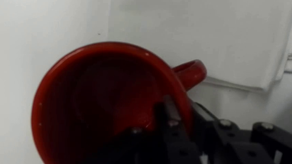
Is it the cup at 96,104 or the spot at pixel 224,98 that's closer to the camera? The cup at 96,104.
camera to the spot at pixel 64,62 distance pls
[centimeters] Approximately 14.9 centimeters.
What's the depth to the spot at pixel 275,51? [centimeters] Approximately 22.1 centimeters.
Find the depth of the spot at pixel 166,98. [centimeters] Approximately 16.4 centimeters.
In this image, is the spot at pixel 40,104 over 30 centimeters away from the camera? No.
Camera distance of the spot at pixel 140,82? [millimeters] Approximately 201 millimeters.
